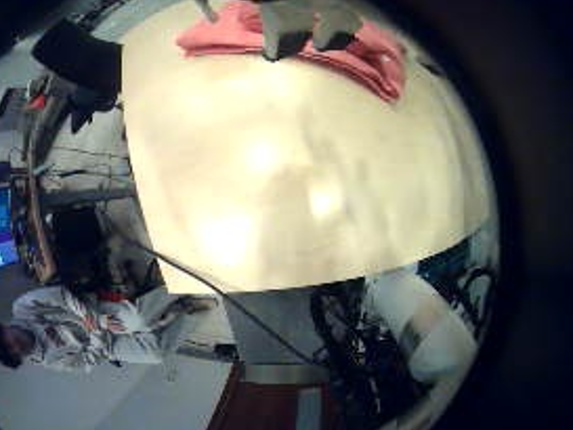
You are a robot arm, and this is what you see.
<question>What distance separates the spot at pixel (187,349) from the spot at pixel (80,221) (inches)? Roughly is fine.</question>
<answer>70 inches</answer>
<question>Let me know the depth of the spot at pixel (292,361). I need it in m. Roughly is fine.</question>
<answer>0.44 metres</answer>
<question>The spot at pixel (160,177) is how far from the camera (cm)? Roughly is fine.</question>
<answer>19 centimetres</answer>
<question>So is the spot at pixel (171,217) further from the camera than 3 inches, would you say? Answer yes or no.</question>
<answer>yes</answer>
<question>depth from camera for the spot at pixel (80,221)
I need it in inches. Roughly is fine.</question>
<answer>24 inches</answer>
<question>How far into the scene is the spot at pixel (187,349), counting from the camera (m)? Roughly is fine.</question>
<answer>0.99 metres</answer>
